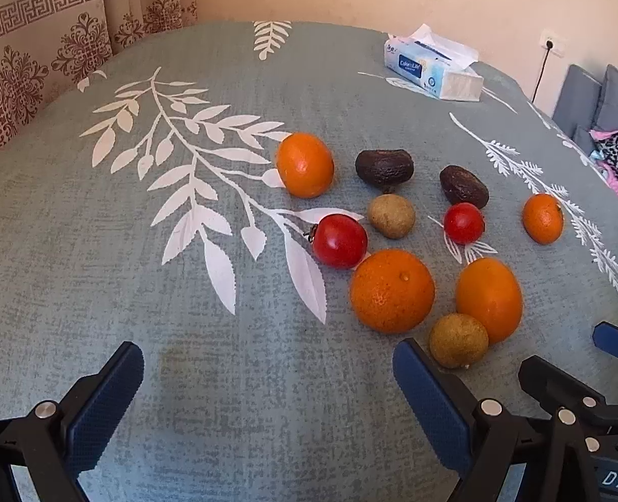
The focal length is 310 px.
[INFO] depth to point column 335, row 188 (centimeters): 20.9
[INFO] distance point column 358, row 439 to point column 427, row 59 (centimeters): 41.7
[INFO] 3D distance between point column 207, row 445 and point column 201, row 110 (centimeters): 27.0
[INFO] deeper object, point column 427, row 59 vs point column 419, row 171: point column 427, row 59
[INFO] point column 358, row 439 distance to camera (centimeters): 11.0
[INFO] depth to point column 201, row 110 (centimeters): 25.9
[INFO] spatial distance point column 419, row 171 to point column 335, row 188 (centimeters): 8.0
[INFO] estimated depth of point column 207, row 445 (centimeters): 10.0
